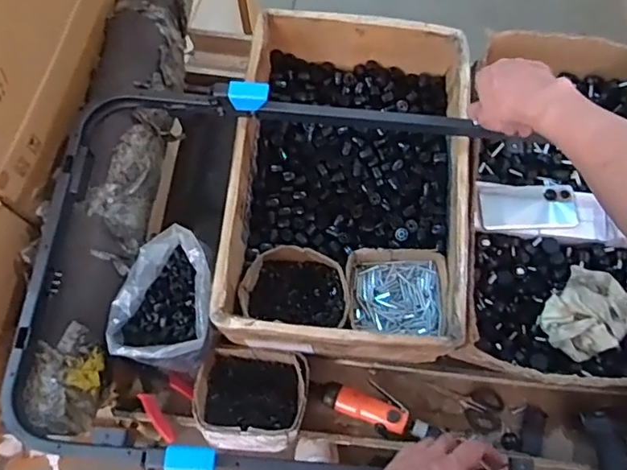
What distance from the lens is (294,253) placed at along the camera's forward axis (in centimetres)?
89.1

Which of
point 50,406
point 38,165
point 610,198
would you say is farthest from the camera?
point 38,165

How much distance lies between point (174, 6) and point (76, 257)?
444mm

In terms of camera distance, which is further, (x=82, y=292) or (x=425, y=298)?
(x=425, y=298)

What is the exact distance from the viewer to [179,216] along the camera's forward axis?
1.082 metres

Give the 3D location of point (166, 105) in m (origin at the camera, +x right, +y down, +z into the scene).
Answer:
(-0.214, -0.189, 0.831)

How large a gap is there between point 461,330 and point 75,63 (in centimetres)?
67.8

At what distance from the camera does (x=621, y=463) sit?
0.833m

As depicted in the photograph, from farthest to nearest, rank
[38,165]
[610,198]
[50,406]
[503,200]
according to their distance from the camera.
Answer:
[503,200]
[38,165]
[50,406]
[610,198]

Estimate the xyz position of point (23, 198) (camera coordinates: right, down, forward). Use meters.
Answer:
(-0.392, -0.050, 0.787)

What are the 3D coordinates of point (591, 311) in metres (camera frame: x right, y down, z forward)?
(0.411, 0.114, 0.804)

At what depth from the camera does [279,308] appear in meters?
0.891

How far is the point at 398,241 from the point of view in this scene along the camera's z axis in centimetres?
89.5

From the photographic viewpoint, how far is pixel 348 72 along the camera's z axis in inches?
39.34

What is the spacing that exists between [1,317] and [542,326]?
0.786 m

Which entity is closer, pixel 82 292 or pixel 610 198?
pixel 610 198

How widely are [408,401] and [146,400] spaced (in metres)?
0.421

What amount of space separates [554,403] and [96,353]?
0.716 metres

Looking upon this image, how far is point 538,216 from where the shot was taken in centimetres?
91.0

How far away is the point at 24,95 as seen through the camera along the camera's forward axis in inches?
29.52

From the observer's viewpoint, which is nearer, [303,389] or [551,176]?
[303,389]

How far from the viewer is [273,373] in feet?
3.059

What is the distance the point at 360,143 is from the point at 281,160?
0.467ft
